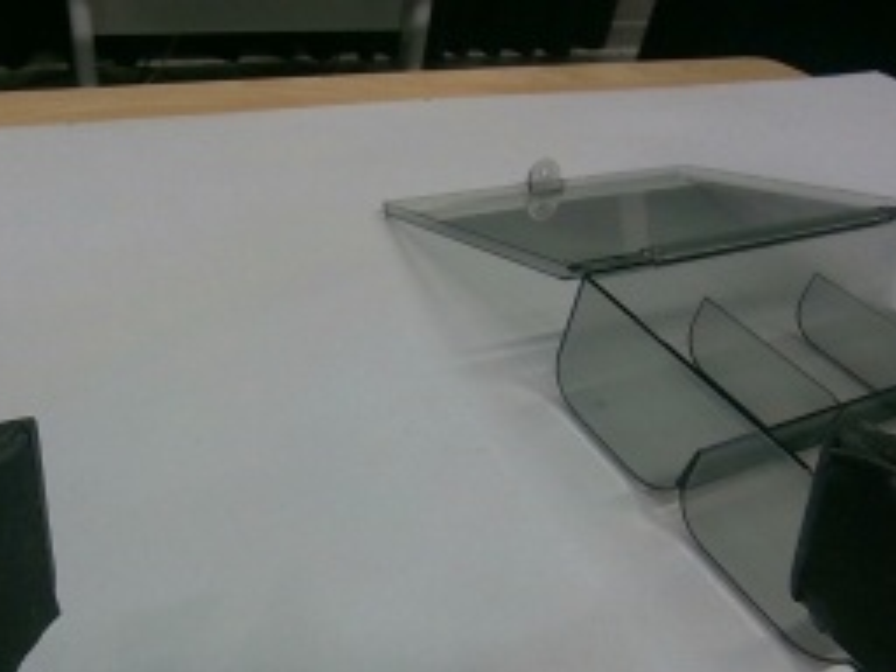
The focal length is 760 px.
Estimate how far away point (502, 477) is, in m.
0.225
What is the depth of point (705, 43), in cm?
127.0
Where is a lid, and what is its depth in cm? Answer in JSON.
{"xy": [582, 225], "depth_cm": 34.2}
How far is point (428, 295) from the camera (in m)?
0.291
